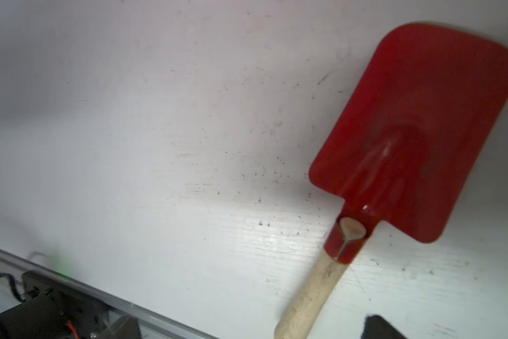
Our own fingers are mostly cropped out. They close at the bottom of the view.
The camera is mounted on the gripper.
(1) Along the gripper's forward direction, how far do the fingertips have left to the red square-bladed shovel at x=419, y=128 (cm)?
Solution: 4.8 centimeters in the pointing direction.
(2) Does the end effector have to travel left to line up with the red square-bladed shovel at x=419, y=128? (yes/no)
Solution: no
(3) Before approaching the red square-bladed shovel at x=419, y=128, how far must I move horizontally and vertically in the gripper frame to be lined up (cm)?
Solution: It's 7.8 centimeters right and 6.6 centimeters up in the gripper's frame.
